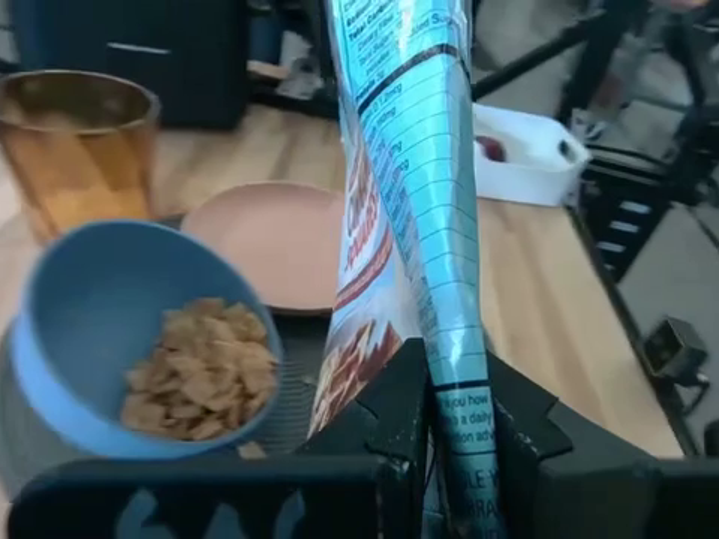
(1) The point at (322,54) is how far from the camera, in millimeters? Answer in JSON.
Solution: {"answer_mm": 644}
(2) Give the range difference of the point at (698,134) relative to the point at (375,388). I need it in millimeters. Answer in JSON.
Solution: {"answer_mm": 649}
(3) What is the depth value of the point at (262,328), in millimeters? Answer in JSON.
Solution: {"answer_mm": 325}
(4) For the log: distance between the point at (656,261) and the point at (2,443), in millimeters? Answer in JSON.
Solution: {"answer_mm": 2634}
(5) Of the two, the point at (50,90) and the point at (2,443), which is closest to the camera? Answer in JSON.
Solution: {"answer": "point at (2,443)"}
